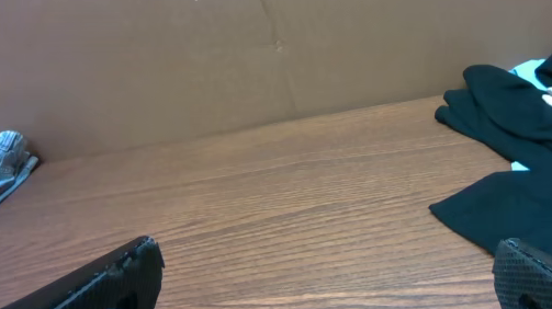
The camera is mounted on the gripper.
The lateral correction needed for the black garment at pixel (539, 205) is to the right.
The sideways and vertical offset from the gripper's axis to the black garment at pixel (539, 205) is 0.192 m to the right and 0.128 m down.
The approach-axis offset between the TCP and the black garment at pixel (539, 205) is 0.193 m.
